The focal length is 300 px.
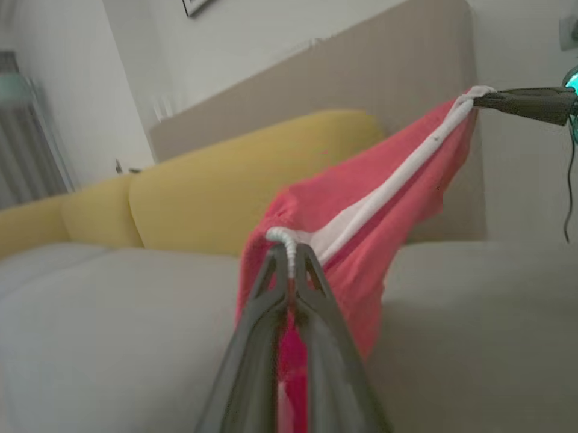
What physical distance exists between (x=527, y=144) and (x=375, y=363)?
92.3cm

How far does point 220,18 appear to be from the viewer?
1418mm

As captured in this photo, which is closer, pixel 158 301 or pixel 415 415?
pixel 415 415

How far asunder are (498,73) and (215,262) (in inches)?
39.41

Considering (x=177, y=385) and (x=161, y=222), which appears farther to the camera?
(x=161, y=222)

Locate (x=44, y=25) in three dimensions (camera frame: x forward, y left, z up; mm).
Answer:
(2027, 1717, 1347)

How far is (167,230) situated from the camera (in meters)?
1.184

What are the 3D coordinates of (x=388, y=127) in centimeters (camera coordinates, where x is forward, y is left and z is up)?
(84.6, -28.3, 25.4)

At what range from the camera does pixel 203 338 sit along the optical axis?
496 mm

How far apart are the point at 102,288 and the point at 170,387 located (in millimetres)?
535

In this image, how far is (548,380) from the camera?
23.5cm

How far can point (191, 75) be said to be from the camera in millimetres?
1665

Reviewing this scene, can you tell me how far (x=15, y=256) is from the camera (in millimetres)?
1848

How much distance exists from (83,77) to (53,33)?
0.469 m

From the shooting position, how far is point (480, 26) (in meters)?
0.854

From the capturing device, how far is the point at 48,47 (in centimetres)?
209.7

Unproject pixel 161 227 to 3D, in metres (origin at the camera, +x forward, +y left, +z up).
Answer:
(1.214, 0.528, -0.047)

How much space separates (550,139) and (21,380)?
4.555 ft

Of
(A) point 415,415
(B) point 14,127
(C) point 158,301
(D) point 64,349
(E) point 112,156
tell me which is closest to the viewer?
(A) point 415,415

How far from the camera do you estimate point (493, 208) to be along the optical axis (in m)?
0.967

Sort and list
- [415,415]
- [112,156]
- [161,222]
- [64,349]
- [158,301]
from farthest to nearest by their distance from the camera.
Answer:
[112,156], [161,222], [158,301], [64,349], [415,415]

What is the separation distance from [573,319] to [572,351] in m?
0.059

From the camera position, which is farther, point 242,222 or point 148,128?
point 148,128
